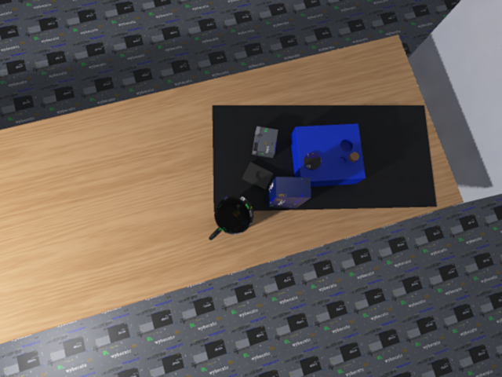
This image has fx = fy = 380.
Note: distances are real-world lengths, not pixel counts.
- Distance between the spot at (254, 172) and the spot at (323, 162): 18.6 cm
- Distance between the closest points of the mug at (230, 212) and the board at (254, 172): 6.3 cm
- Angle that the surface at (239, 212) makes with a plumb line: 90 degrees
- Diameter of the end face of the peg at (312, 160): 4.5 cm
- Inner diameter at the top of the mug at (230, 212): 9.5 cm
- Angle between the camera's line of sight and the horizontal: 78 degrees
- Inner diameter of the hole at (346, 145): 3.5 cm
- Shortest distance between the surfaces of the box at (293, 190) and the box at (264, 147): 9.3 cm
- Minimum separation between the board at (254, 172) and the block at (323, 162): 6.0 cm
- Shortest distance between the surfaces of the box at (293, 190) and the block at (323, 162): 0.9 cm
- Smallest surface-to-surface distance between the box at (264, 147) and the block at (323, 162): 4.3 cm
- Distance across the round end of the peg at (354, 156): 2.2 cm
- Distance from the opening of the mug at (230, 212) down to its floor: 7.7 cm
